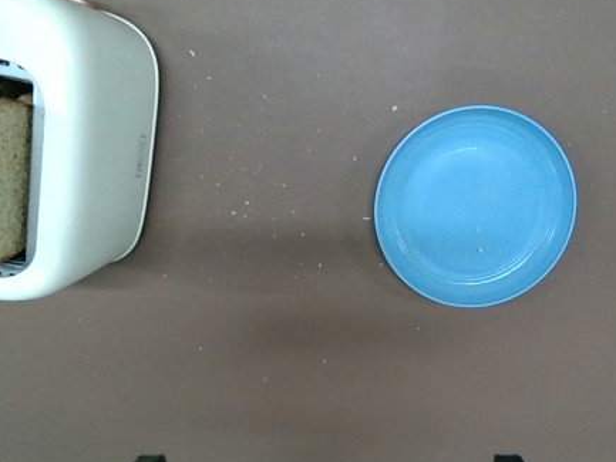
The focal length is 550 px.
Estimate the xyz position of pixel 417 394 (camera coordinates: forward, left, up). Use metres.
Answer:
(0.590, -0.121, -0.180)

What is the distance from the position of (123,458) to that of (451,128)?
0.51 metres

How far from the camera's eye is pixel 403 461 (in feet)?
1.99

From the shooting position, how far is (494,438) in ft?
1.95

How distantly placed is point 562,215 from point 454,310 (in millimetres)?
147

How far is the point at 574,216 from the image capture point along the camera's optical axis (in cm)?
51.5

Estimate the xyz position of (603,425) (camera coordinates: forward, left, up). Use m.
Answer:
(0.583, -0.336, -0.222)

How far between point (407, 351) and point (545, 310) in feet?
0.51

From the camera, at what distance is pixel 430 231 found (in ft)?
1.79

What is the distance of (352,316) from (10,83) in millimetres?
359

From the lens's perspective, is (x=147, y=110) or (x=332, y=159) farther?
(x=332, y=159)

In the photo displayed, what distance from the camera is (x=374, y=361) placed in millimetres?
586

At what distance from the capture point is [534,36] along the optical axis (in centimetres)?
51.2

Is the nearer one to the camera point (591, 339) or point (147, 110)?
point (147, 110)

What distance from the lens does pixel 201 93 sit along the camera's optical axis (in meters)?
0.54

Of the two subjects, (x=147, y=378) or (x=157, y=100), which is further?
(x=147, y=378)

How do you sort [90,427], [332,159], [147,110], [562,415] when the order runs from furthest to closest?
[90,427] → [562,415] → [332,159] → [147,110]

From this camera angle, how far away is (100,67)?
16.55 inches

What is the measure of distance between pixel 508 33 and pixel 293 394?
0.43 meters

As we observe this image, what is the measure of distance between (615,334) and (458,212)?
226 millimetres

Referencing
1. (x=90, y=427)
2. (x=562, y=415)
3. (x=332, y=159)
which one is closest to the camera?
(x=332, y=159)

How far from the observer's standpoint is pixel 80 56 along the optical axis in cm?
39.4

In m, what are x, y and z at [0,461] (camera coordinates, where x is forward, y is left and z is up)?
(0.638, 0.341, -0.258)
